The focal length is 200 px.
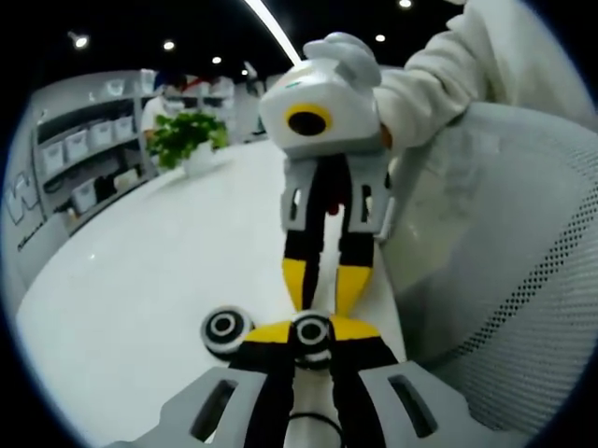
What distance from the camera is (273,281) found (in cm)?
18.8

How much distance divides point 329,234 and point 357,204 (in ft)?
0.396

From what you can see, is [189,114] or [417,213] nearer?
[417,213]

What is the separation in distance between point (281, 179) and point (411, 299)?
0.398m

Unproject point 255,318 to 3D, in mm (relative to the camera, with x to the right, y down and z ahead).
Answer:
(-42, 75, 150)

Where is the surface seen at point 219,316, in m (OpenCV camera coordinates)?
(-0.065, 0.066, 0.127)

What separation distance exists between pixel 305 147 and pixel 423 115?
155 millimetres

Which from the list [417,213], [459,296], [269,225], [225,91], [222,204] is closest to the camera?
[459,296]

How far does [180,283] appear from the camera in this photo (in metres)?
0.189

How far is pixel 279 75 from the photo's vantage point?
13.239 feet

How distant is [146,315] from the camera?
14.5 centimetres

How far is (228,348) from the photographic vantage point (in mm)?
108

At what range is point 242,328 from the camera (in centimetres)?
12.2

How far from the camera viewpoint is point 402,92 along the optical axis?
0.535 feet

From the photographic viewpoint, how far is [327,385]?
0.098 metres

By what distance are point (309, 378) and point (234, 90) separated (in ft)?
17.876

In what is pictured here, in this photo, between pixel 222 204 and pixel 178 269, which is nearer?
pixel 178 269

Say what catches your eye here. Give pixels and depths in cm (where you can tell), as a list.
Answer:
- sleeve (448, 55)
- mesh chair (485, 244)
- plant (187, 136): 58.7 cm
